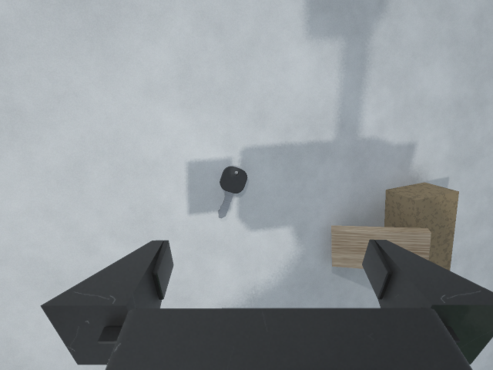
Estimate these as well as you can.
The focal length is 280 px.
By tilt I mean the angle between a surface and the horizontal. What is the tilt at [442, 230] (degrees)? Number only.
0
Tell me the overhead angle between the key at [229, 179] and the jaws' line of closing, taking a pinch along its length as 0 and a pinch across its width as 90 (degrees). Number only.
69
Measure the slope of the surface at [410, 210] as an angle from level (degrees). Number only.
90
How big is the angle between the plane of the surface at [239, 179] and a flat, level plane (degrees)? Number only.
0
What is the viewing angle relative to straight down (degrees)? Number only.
20
